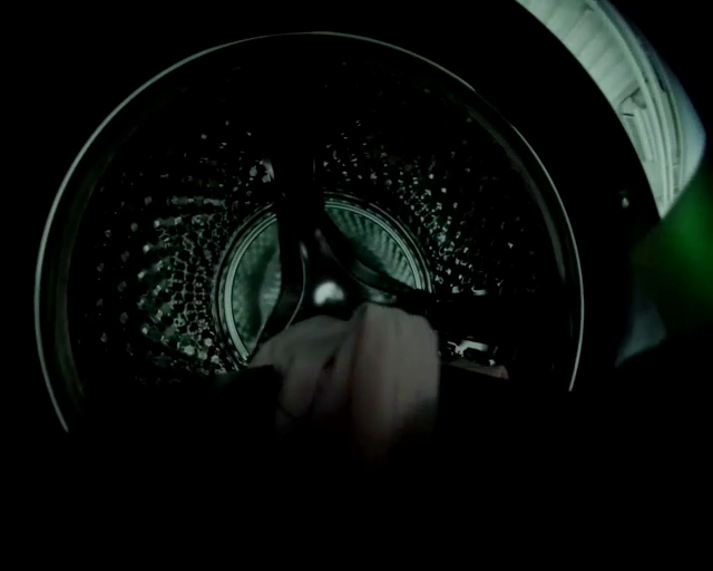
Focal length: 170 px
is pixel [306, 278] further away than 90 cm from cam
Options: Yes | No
No
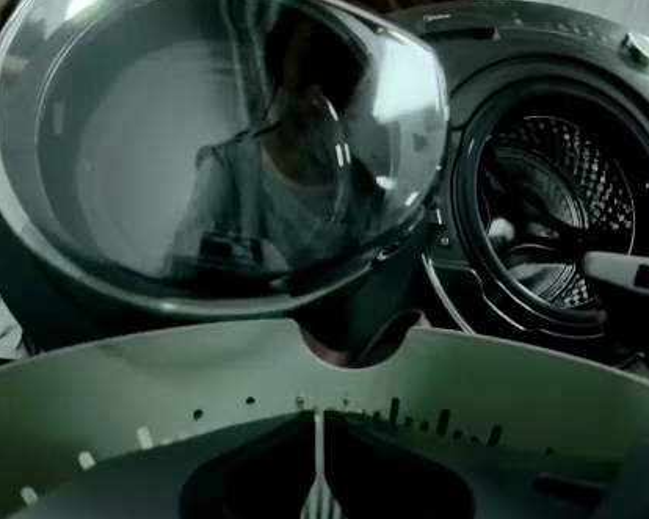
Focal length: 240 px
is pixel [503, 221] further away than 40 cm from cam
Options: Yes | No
Yes
